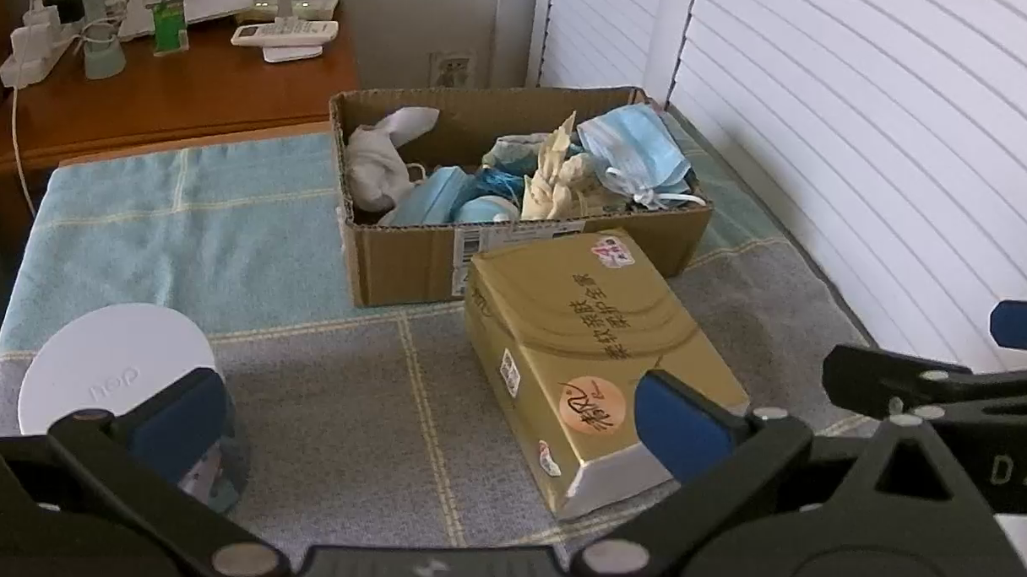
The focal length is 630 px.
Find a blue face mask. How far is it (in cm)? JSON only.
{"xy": [641, 164], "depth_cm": 37.5}
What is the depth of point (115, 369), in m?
0.250
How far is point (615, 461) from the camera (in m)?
0.242
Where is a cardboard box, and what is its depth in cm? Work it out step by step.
Location: (571, 320)
Endpoints: (499, 401), (689, 313)
Size in pixels = √((689 - 499)² + (401 - 313)²) = 209 px
Actual size ≈ 10.5 cm
Distance = focal length · actual size / size in pixels = 630 · 10.5 / 209 = 31.7 cm
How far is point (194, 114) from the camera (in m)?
0.649
